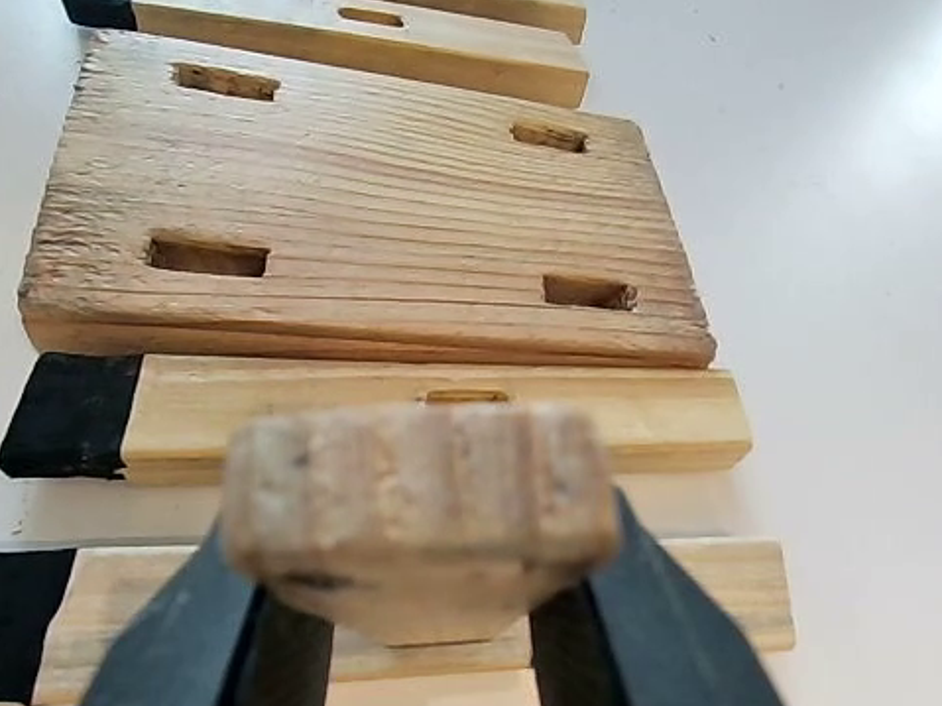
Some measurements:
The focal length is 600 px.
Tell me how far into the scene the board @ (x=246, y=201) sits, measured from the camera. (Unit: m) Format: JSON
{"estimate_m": 0.176}
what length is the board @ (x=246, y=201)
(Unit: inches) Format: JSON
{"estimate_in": 7.9}
